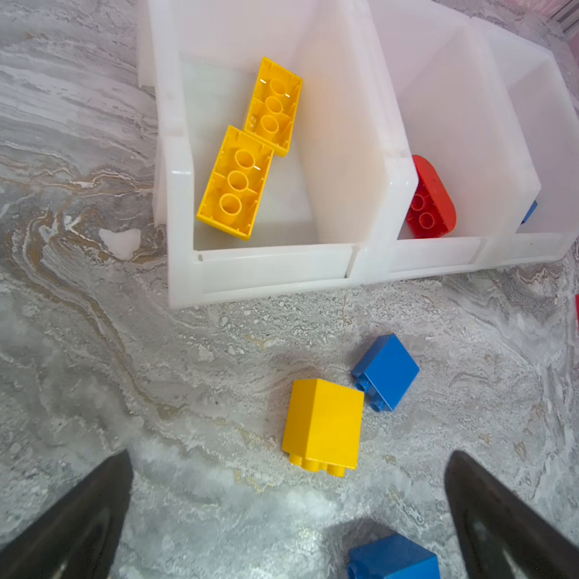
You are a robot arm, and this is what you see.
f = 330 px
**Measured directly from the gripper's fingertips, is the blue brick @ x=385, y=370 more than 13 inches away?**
No.

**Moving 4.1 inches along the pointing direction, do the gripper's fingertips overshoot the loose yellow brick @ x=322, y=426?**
Yes.

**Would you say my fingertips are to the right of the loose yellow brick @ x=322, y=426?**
No.

